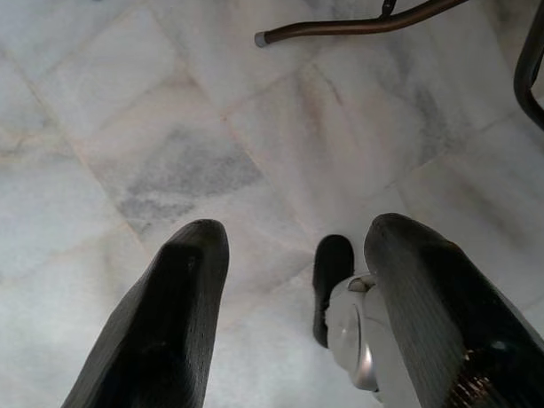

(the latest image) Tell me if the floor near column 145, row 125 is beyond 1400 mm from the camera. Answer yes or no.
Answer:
no
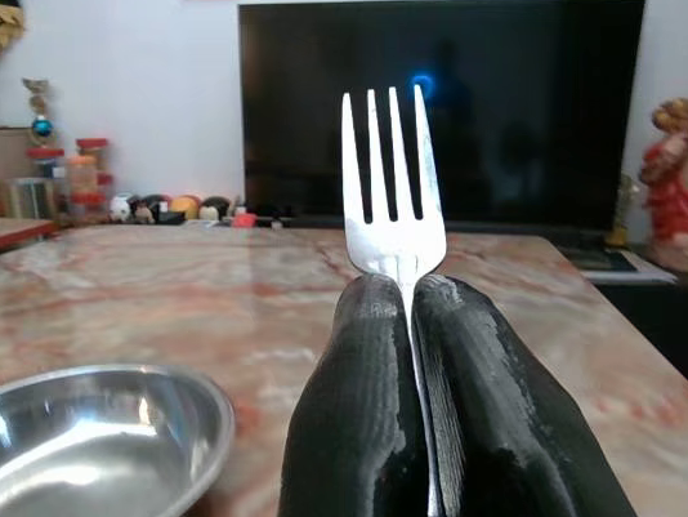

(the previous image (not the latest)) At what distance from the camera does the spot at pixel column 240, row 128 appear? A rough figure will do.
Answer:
670 mm
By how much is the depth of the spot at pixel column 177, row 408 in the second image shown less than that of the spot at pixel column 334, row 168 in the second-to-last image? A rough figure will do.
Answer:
356 mm
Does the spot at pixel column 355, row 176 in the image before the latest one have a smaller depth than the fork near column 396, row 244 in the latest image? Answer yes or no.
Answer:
no
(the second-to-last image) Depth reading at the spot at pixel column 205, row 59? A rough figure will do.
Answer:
681 mm
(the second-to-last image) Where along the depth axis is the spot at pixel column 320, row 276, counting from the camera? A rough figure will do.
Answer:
623 mm
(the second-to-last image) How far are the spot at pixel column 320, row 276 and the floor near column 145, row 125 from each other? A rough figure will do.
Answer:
420 mm
